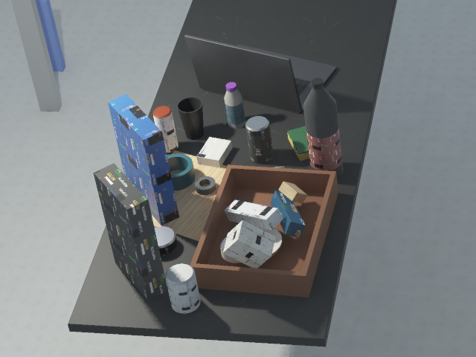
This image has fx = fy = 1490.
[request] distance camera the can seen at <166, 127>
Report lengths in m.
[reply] 4.16m
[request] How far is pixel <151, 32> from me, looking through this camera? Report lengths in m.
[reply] 6.36m
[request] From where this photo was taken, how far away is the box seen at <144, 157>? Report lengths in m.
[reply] 3.85m
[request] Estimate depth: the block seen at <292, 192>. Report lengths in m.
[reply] 3.91m
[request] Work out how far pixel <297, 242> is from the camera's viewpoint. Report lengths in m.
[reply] 3.87m
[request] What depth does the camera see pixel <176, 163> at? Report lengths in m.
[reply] 4.15m
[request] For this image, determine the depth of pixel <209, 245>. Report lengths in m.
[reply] 3.86m
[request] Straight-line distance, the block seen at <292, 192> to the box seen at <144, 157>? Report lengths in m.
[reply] 0.40m
